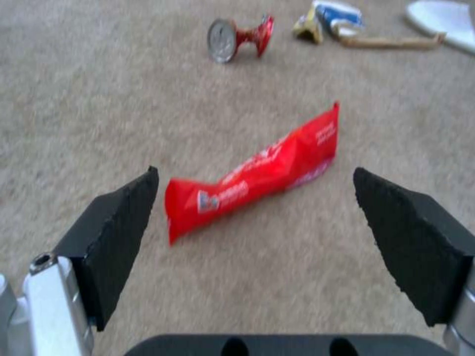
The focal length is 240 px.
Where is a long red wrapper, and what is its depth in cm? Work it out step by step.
Pixel: (301, 156)
Endpoints: (166, 213), (337, 135)
Size in pixels = √((337 − 166)² + (213 − 135)²) = 188 px
Real size ≈ 21.0 cm
Distance = focal length × real size / size in pixels = 240 × 21.0 / 188 = 26.8 cm
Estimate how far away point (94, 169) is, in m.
0.271
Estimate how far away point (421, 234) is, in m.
0.082
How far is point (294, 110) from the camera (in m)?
0.367
